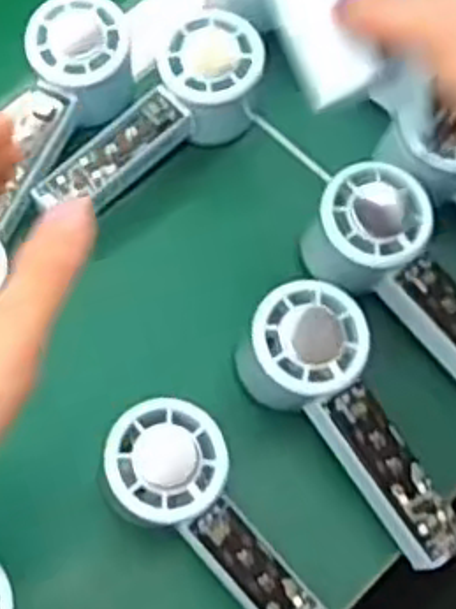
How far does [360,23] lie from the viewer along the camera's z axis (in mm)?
425

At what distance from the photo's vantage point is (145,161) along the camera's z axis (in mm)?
562

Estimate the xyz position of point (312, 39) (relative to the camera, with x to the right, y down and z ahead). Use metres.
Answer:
(0.036, -0.114, 0.436)

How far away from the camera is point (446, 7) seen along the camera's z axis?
40.4 cm

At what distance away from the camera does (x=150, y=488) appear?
462mm

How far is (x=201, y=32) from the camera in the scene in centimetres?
55.5

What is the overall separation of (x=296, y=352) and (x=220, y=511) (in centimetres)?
8.5

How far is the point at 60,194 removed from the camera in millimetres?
548

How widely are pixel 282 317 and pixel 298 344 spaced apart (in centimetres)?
1.5

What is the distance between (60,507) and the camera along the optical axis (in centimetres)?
52.8

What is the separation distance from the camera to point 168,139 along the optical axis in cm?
56.4

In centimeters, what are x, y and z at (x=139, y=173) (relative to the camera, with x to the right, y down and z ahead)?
(-5.0, -7.4, 56.3)

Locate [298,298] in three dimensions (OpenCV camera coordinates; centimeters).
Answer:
(3.4, -0.3, 49.9)

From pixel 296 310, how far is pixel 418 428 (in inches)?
4.25

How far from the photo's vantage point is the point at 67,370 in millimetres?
554
